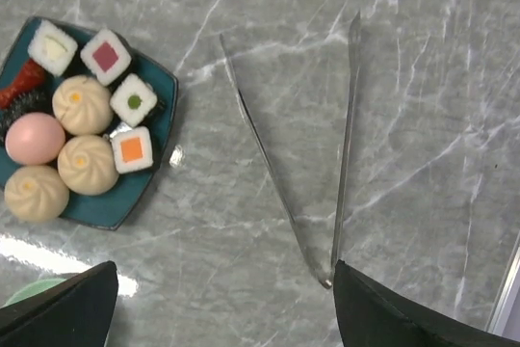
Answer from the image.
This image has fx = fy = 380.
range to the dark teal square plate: 38.4 cm
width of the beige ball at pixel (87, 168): 5.3 cm
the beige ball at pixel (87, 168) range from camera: 35.7 cm
